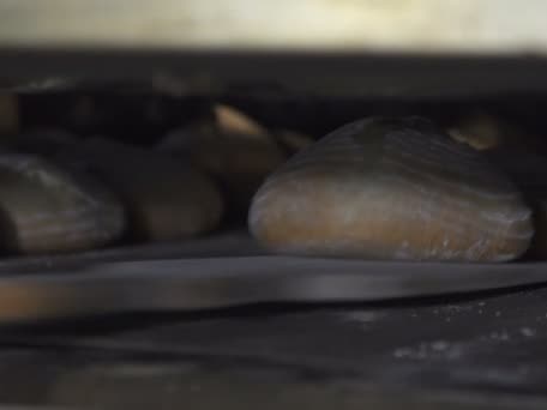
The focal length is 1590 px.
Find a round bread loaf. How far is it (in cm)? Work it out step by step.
Pixel: (391, 199)
Endpoints: (257, 194), (528, 209)
Size in the image = sqrt((528 - 257)^2 + (209 - 194)^2) = 271 px
Actual size ≈ 22.0 cm
Distance from the camera = focal length * actual size / size in the image = 1590 * 22.0 / 271 = 129.1 cm
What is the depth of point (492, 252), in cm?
129.0
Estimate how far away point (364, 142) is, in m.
1.306
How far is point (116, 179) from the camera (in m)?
1.552
